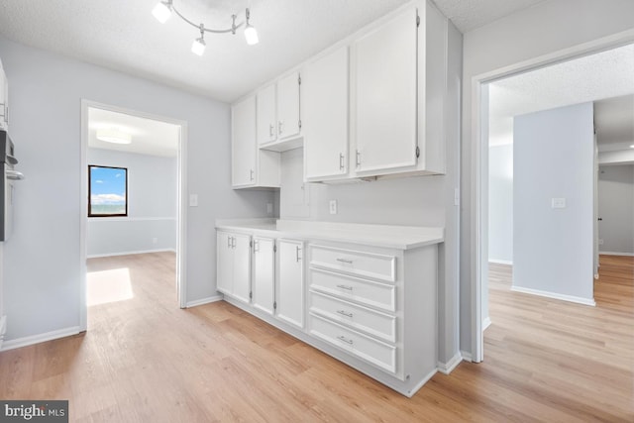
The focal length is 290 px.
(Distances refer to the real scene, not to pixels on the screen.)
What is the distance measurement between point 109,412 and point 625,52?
437 centimetres

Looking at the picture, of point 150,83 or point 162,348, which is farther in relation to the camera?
point 150,83

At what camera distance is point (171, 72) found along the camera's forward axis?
108 inches

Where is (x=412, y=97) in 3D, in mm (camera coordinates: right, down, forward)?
(594, -707, 1815)

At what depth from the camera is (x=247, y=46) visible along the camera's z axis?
2.32 m

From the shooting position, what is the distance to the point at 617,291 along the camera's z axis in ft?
12.4

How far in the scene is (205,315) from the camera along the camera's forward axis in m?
2.95

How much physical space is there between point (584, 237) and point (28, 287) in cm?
554

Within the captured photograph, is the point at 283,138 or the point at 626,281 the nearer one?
the point at 283,138

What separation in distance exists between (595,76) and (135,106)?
14.6 ft

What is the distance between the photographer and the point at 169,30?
2.10 m

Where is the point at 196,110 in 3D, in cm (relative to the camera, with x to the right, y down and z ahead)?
(-135, -113, 327)

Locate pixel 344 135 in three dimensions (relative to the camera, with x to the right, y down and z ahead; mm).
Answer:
(204, -572, 2191)

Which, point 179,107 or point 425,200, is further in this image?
point 179,107

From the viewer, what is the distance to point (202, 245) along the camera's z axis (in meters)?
3.32

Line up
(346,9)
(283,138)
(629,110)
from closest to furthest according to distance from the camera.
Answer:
(346,9) → (283,138) → (629,110)

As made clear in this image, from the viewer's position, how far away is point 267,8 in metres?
1.88

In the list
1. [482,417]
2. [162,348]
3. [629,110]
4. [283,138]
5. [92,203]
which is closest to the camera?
[482,417]

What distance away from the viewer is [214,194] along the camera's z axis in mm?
3406

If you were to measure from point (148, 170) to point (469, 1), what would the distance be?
23.5ft

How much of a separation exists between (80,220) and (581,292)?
207 inches

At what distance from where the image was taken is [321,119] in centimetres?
236

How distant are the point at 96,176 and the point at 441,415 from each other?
7.39 meters
